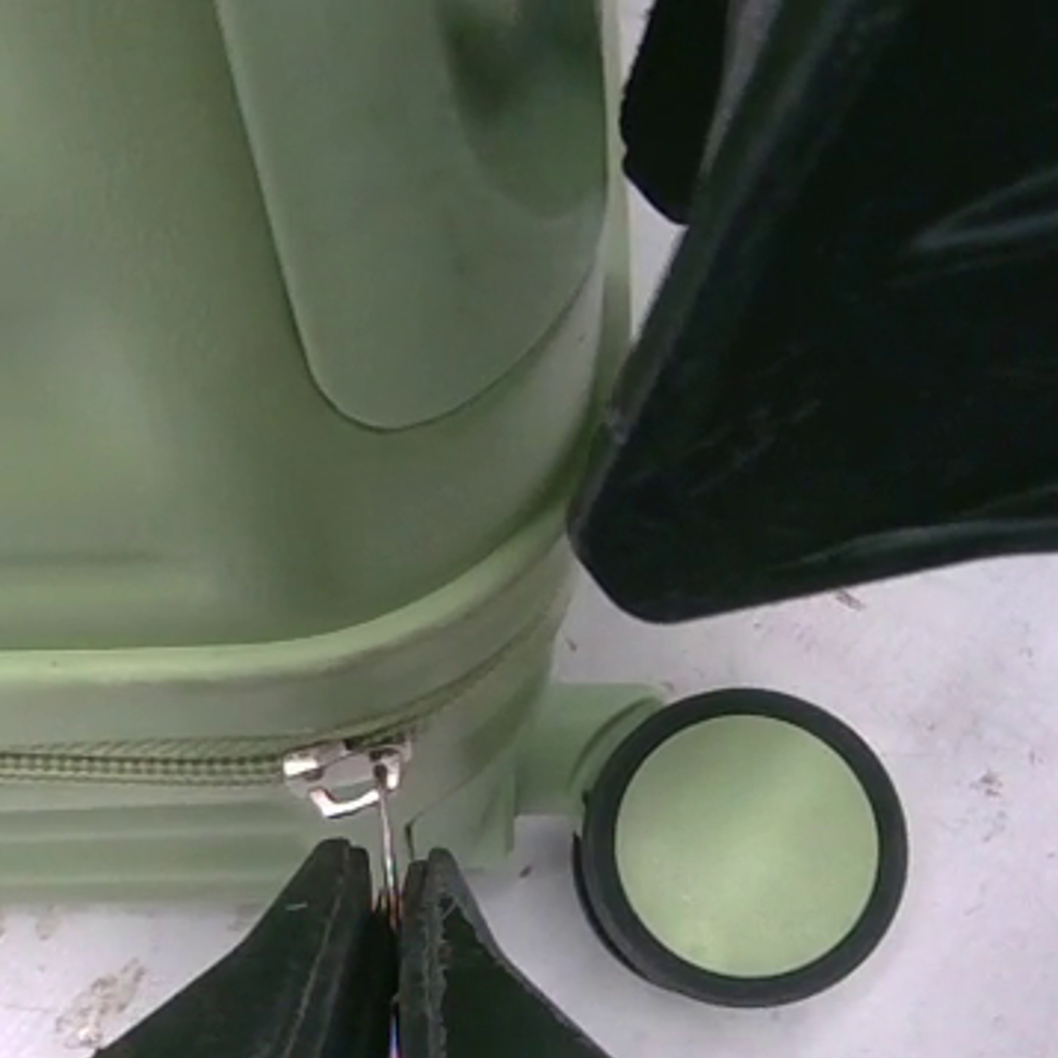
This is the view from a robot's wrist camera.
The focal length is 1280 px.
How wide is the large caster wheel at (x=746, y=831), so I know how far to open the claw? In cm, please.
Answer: 5.7
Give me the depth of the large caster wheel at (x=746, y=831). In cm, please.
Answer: 23.2
